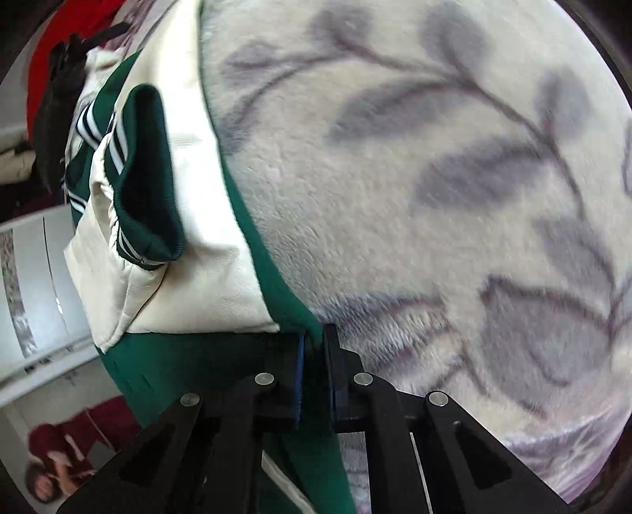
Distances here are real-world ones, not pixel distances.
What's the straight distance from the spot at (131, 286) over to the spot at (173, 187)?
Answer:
2.3 inches
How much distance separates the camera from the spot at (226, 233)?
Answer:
4.1 inches
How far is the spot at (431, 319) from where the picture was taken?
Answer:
4.6 inches
